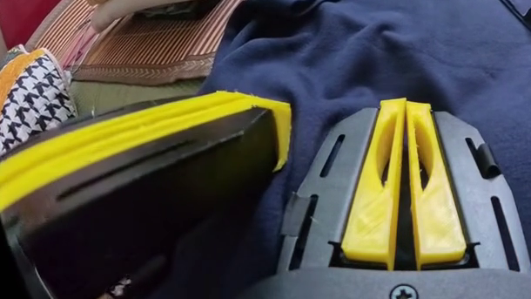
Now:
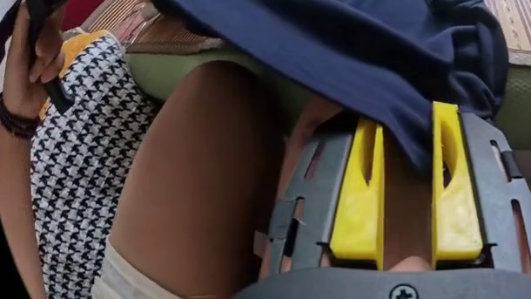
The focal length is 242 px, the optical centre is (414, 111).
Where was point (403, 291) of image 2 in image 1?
on the gripper
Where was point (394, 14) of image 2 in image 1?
[489, 29]
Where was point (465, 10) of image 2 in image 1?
out of view
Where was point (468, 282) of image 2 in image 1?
on the gripper
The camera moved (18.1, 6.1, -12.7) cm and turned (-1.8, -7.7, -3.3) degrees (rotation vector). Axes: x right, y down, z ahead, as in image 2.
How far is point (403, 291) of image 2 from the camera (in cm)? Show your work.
In image 1: it moves with the camera, so can't triangulate
Estimated depth ≈ 4.7 cm
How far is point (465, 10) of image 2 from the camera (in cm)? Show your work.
In image 1: out of view, so can't triangulate
Estimated depth ≈ 38.7 cm
